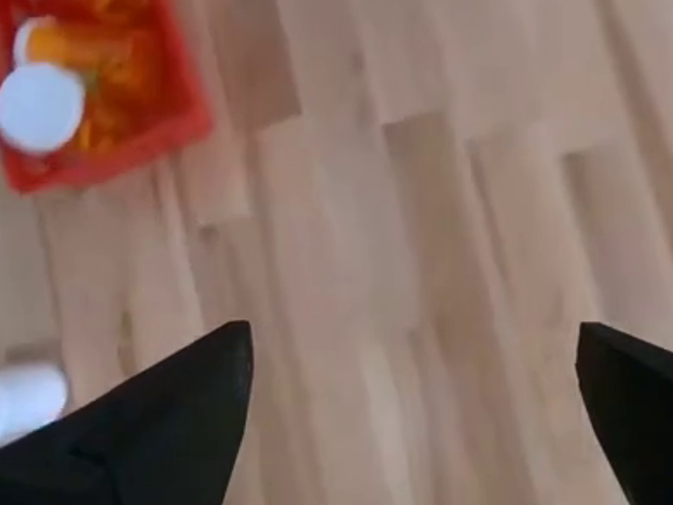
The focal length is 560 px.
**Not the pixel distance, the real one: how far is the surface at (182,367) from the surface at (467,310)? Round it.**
10in

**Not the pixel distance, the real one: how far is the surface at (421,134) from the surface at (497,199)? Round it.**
2in

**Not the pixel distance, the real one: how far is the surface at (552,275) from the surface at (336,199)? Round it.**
5in

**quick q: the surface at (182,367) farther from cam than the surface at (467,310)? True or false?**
false

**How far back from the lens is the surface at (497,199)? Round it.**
12in

